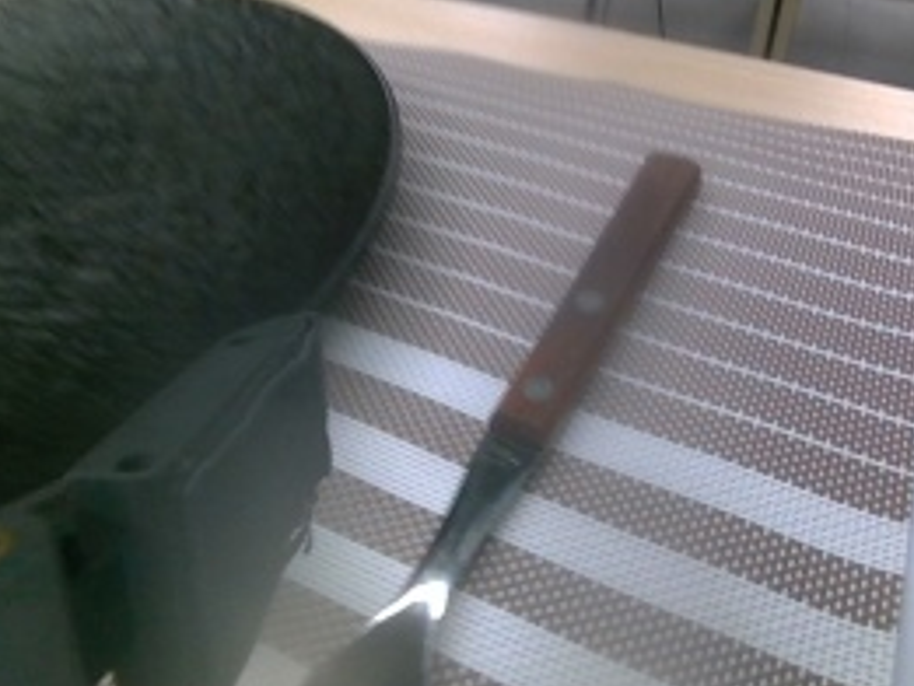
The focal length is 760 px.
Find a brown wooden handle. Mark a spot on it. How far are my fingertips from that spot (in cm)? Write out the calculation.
Where the fingertips would meet: at (615, 348), depth ≈ 11.2 cm
Brown wooden handle: at (555, 376), depth ≈ 16.2 cm
Forward = object depth − fingertip depth = 16.2 − 11.2 = 5.0 cm
Right of the fingertips ≈ -0.9 cm
Down from the fingertips ≈ 0.9 cm
Straight-line distance = √(forward² + right² + down²) = √(5.0² + (-0.9)² + 0.9²) = 5.2 cm
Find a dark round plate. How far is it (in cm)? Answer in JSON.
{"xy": [106, 152], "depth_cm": 21.2}
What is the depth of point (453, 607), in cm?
13.4
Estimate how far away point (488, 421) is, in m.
0.160
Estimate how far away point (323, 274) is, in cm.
15.7
